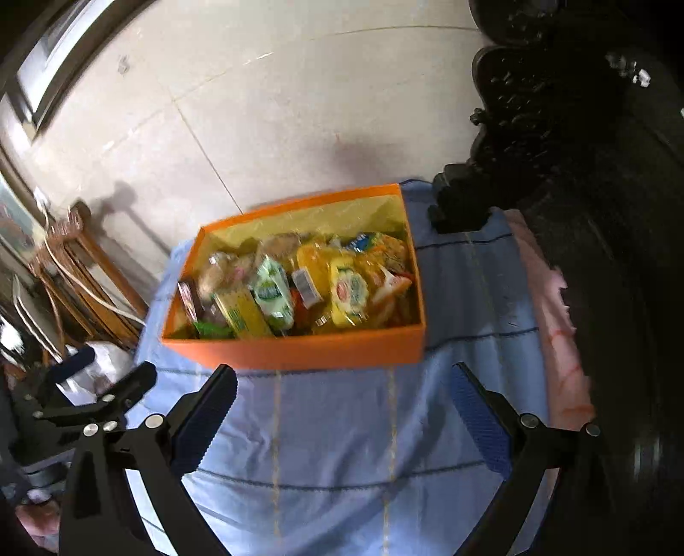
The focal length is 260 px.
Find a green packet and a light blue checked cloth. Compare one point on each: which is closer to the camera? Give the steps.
Green packet: at (269, 286), depth ≈ 33.7 cm
Light blue checked cloth: at (343, 462), depth ≈ 28.1 cm
Comparison: 28.1 < 33.7
Closer: light blue checked cloth
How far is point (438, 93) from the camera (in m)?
0.30
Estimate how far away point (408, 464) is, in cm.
26.5
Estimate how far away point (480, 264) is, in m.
0.38
